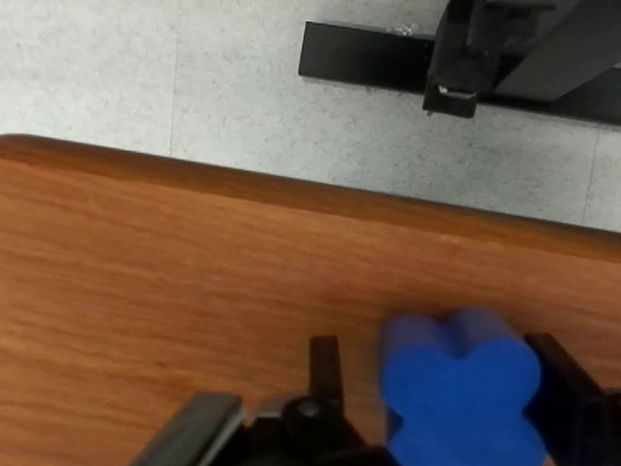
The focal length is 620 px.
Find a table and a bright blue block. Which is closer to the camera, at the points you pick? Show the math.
Table: pixel (122, 299), depth ≈ 18.9 cm
Bright blue block: pixel (463, 417), depth ≈ 14.9 cm
Comparison: 14.9 < 18.9
Closer: bright blue block
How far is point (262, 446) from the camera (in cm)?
12.1
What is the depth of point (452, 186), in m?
0.914
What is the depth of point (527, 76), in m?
0.677
